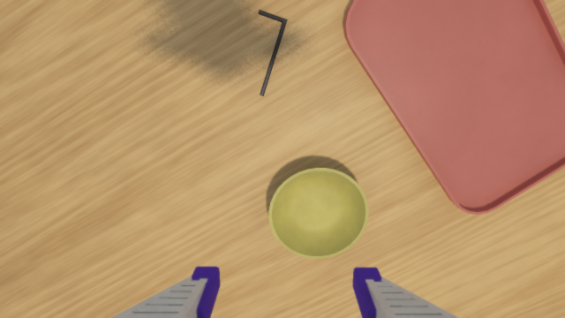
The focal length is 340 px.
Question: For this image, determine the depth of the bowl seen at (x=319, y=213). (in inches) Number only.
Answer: 14.1

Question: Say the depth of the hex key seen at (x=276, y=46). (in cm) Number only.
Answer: 31.0

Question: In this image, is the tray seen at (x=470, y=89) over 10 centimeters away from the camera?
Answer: Yes

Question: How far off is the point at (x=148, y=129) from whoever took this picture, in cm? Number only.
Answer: 33.3

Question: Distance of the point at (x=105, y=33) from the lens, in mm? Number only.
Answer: 307

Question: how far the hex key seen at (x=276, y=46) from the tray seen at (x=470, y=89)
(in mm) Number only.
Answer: 189

